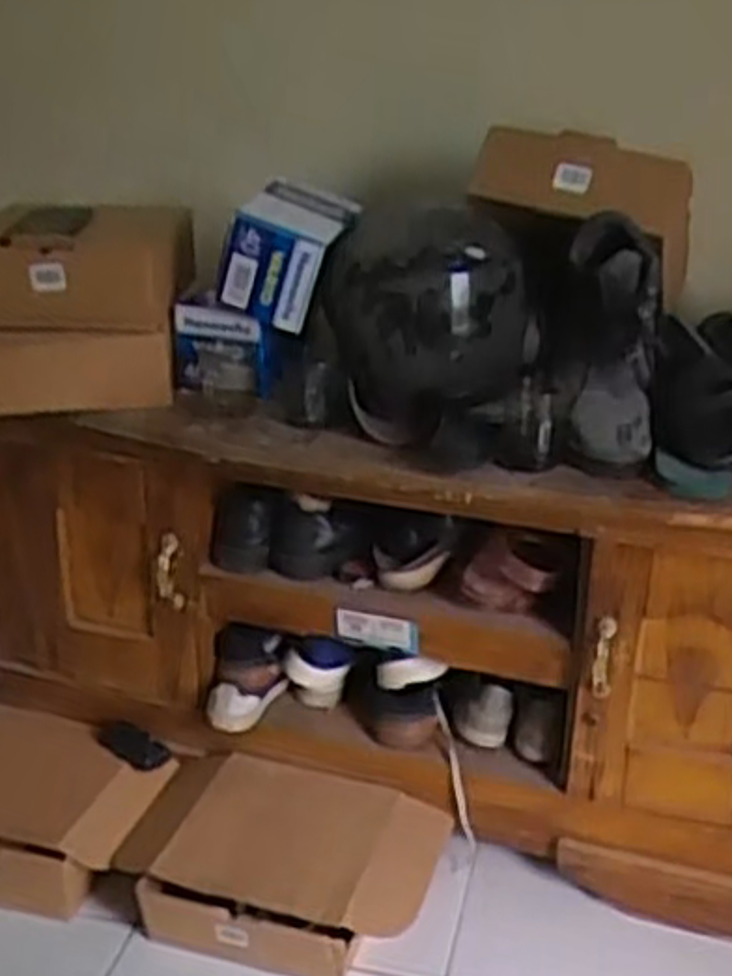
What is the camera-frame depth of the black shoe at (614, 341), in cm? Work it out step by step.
Opposite edges: (614, 212), (614, 468)
True size parallel to the image plane ≈ 30.2 cm
Size in pixels = 468 - 212 = 256 px
Focal length ≈ 1200 px
Depth = focal length × true size / size in pixels = 1200 × 30.2 / 256 = 141.6 cm
